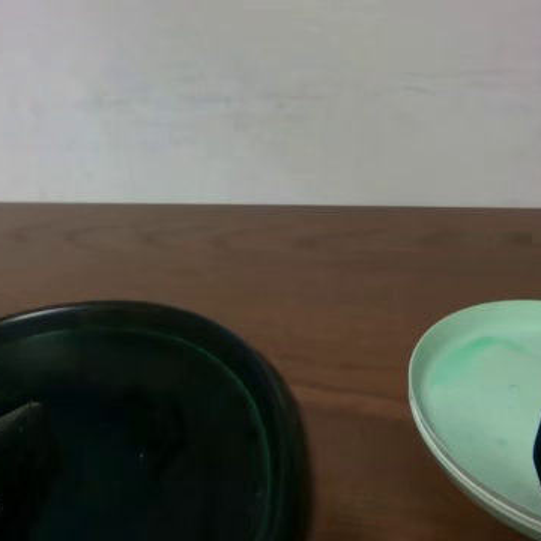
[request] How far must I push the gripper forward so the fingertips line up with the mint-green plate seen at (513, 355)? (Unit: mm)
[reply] 211 mm
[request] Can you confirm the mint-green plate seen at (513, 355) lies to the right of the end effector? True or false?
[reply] True
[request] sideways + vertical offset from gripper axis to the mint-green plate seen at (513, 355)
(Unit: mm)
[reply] Right 155 mm and down 123 mm
